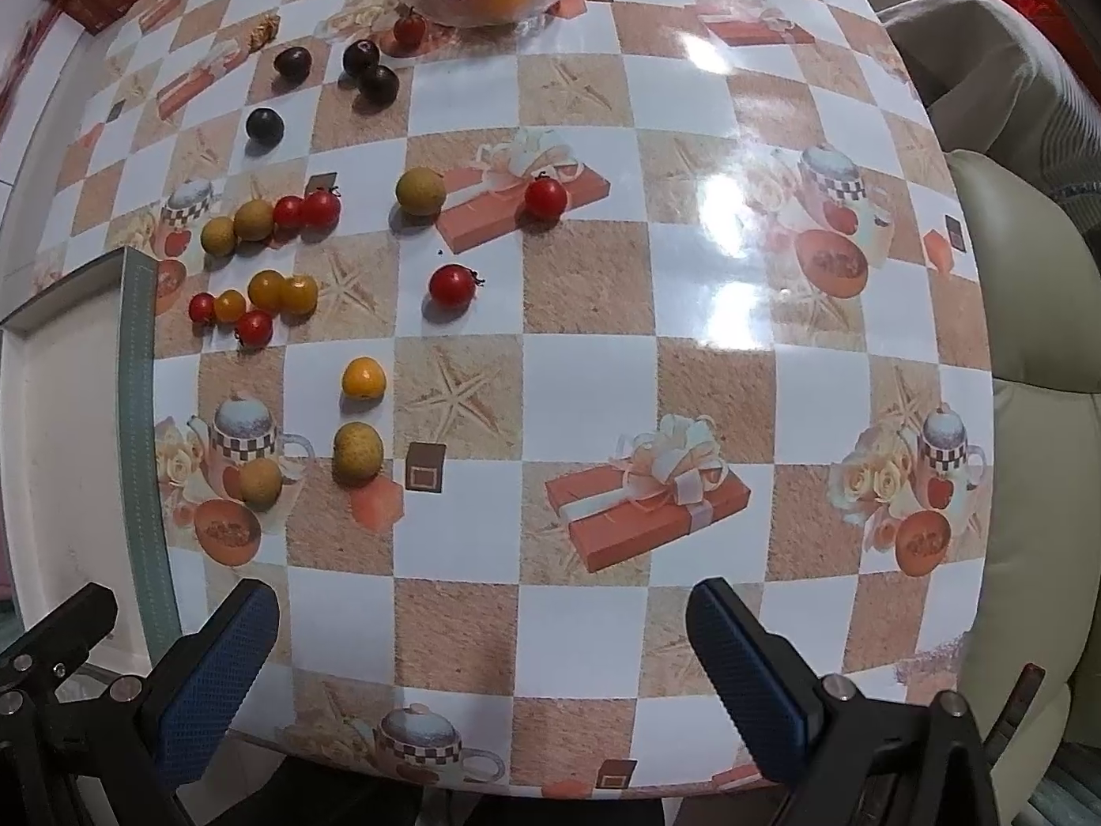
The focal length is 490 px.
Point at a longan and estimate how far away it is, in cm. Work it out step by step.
Location: (357, 450)
Edge pixels: (332, 455), (383, 455)
Size in the image = 383 − 332 = 51 px
True size ≈ 2.6 cm
Depth = focal length × true size ÷ size in the image = 490 × 2.6 ÷ 51 = 25.0 cm
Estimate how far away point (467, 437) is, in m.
0.244
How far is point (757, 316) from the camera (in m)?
0.220
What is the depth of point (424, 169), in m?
0.225
